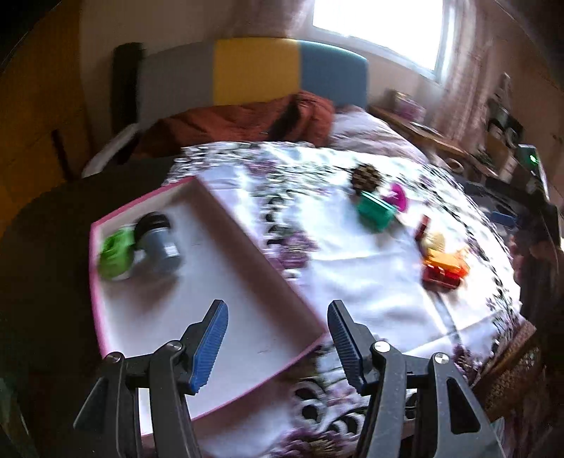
From where the camera stands, is the surface at (347, 166) or the surface at (453, 175) closer?
The surface at (347, 166).
So how far away from us is the pink tray at (94, 267) in this picture?
19.6 cm.
Compute the depth of the surface at (373, 257) in camera coordinates.
27.2 cm.
What distance separates the surface at (136, 223) from the camera?
21.3 cm.
What distance separates the surface at (388, 335) from the camera?
19.5 cm.
How far is the surface at (347, 166) from the pink tray at (94, 267)?
49.7 cm.
Can you tell how far the surface at (339, 121) is from the camera?
71.3 cm.
Camera distance of the surface at (337, 357)?
17.9 cm.
